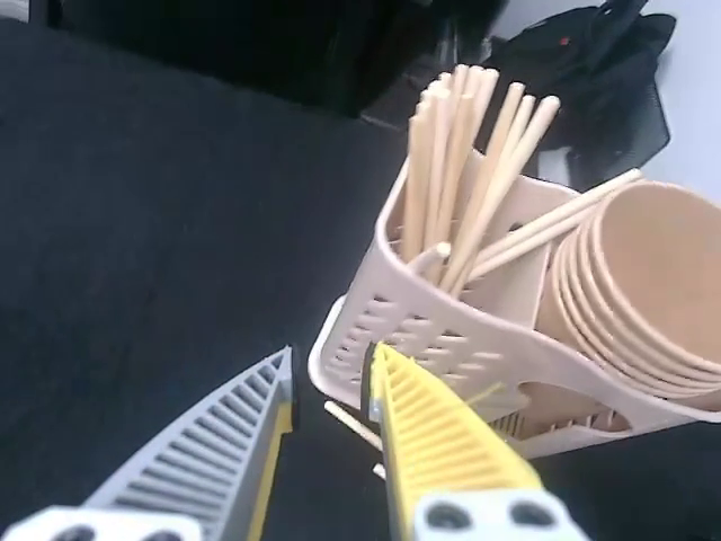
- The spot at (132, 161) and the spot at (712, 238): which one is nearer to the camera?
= spot at (712, 238)
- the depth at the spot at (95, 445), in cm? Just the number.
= 26.6
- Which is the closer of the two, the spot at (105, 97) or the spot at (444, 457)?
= spot at (444, 457)
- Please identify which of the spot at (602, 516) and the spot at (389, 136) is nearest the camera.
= spot at (602, 516)
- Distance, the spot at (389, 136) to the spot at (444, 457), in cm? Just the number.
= 35.9
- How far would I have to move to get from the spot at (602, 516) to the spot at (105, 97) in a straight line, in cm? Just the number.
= 43.8
